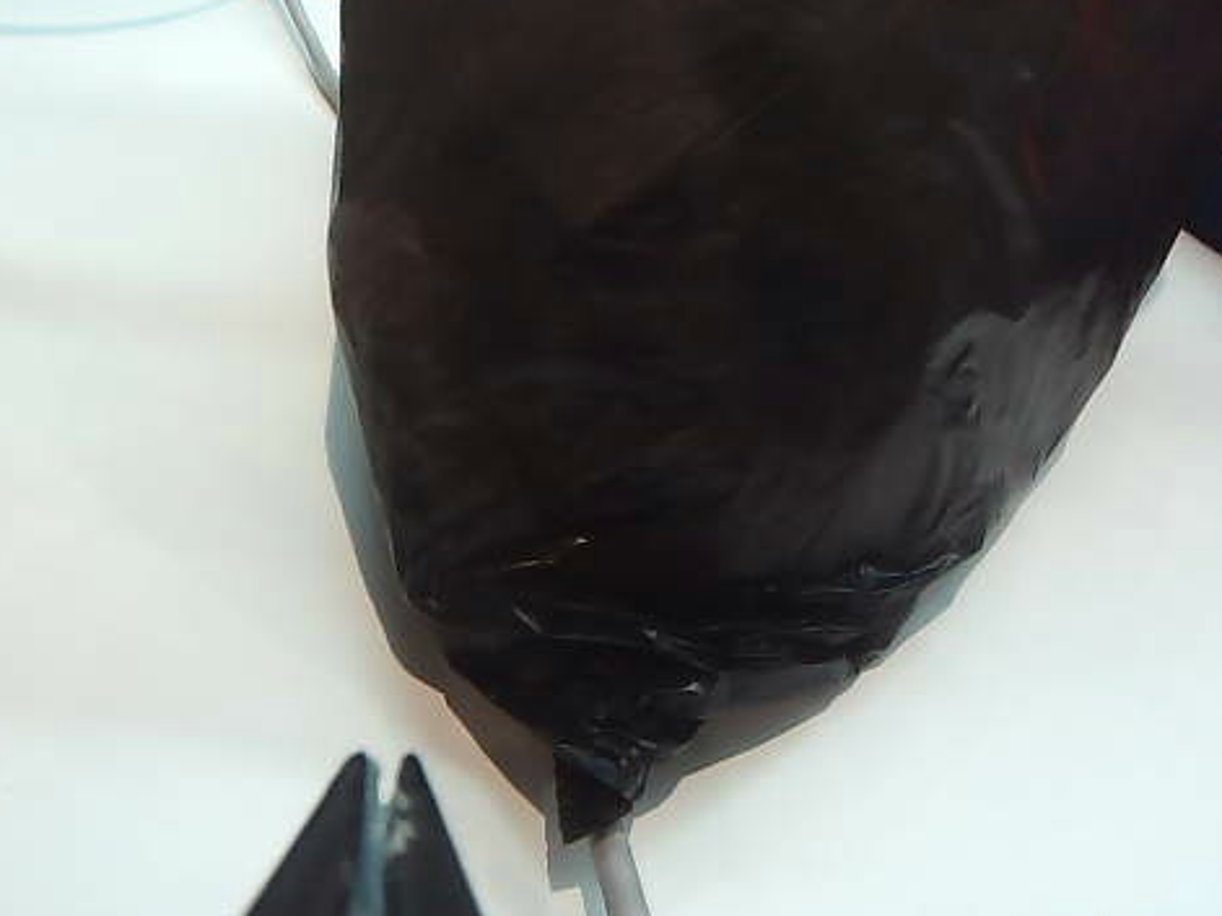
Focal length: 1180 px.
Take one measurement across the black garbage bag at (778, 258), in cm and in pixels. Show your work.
Actual size: about 20.2 cm
Edges: (333, 258), (1161, 258)
Size in the image = 1161 - 333 = 828 px
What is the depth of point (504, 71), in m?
0.224
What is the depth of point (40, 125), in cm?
46.7
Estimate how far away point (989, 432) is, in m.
0.249
